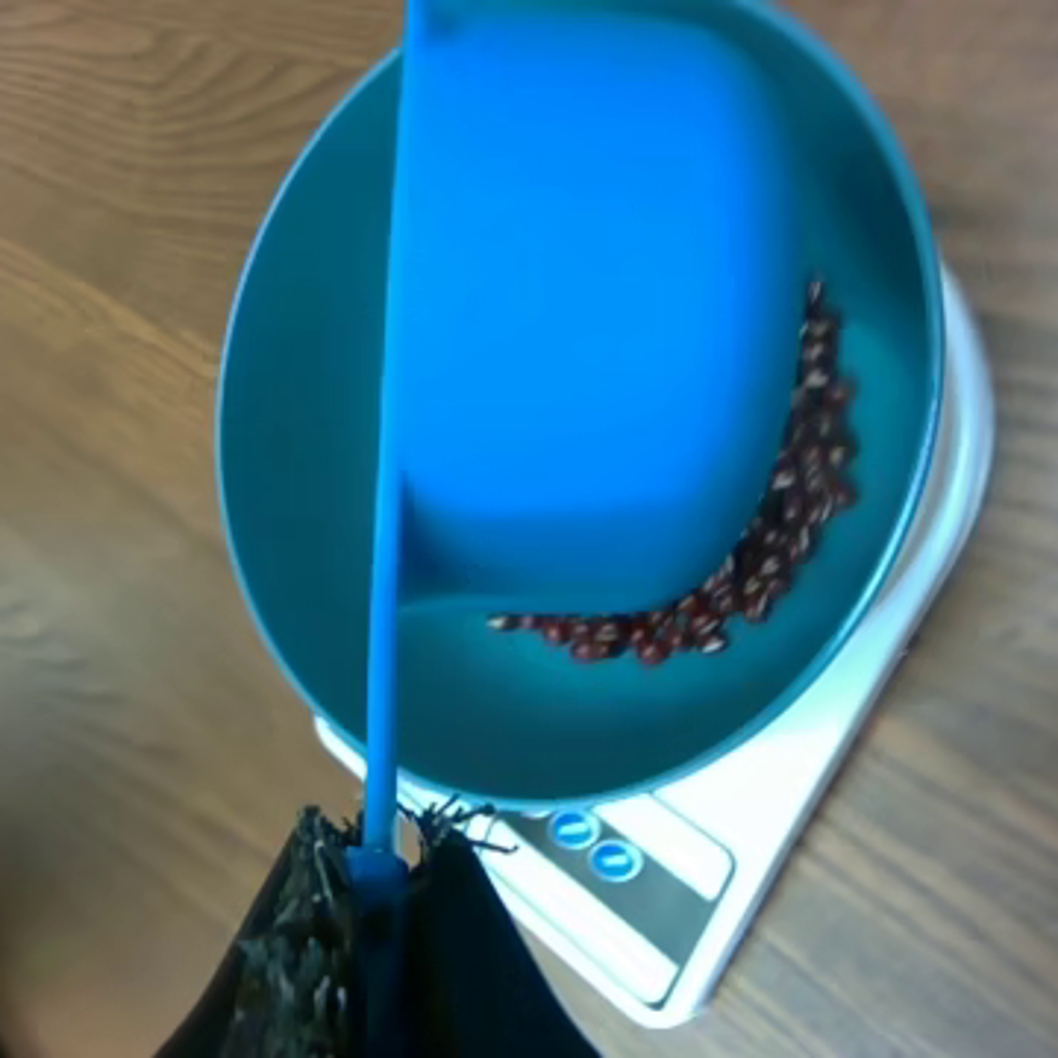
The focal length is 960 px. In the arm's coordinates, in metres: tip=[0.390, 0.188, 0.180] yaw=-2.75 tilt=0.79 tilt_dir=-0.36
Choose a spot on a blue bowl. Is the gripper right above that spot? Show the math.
Blue bowl: pixel (536, 730)
Spot straight below the gripper: (703, 760)
Offset right in the image ≈ -0.051 m
Offset up in the image ≈ -0.003 m
Image right, in the arm's axes = (cos(yaw), sin(yaw)) = (cos(-2.75), sin(-2.75)) = (-0.924, -0.382)
Image up, in the arm's axes = (-sin(yaw), cos(yaw)) = (0.382, -0.924)
Move = offset right * image right + offset up * image up = -0.051 * (-0.924, -0.382) + (-0.003) * (0.382, -0.924) = (0.046, 0.022) m
New position = tip + move = (0.390, 0.188) + (0.046, 0.022) = (0.436, 0.210) m
Length of the move = sqrt(0.046^2 + 0.022^2) = 0.051 m
Lined up (within 0.02 m)? 0.051 >= 0.02, so no
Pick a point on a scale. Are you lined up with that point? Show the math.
Scale: pixel (633, 877)
Spot straight below the gripper: (703, 760)
Offset right in the image ≈ -0.050 m
Offset up in the image ≈ -0.048 m
Image right, in the arm's axes = (cos(yaw), sin(yaw)) = (cos(-2.75), sin(-2.75)) = (-0.924, -0.382)
Image up, in the arm's axes = (-sin(yaw), cos(yaw)) = (0.382, -0.924)
Move = offset right * image right + offset up * image up = -0.050 * (-0.924, -0.382) + (-0.048) * (0.382, -0.924) = (0.028, 0.063) m
New position = tip + move = (0.390, 0.188) + (0.028, 0.063) = (0.418, 0.251) m
Length of the move = sqrt(0.028^2 + 0.063^2) = 0.069 m
Lined up (within 0.02 m)? 0.069 >= 0.02, so no
